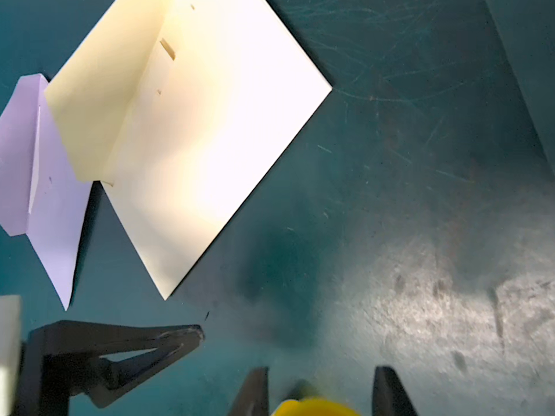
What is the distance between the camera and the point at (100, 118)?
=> That's 0.273 metres.
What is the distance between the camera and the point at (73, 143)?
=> That's 0.279 metres.
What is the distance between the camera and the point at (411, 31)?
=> That's 0.146 metres.
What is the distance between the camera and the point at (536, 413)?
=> That's 0.154 metres.
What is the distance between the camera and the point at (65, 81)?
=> That's 0.232 metres.
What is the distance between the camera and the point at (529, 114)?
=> That's 0.127 metres.
